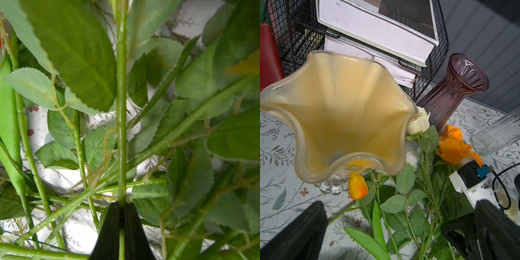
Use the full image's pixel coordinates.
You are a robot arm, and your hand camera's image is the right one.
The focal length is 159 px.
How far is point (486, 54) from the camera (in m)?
0.550
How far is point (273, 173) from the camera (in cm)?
29.1
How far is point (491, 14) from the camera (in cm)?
45.6
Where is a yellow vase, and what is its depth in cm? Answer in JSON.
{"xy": [341, 109], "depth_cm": 23.0}
